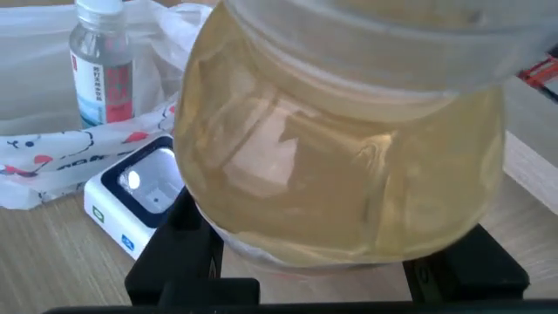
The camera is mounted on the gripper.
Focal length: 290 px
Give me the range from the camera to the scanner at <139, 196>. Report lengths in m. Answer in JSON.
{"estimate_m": 0.282}

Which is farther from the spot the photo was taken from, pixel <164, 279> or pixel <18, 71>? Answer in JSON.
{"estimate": "pixel <18, 71>"}

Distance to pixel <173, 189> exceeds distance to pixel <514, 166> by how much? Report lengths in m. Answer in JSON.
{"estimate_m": 0.091}

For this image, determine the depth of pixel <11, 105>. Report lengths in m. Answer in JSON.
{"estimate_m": 0.336}

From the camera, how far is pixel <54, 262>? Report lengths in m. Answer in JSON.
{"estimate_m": 0.266}

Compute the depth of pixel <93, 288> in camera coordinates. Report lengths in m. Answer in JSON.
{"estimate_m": 0.264}

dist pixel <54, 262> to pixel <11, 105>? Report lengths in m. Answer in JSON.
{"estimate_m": 0.205}

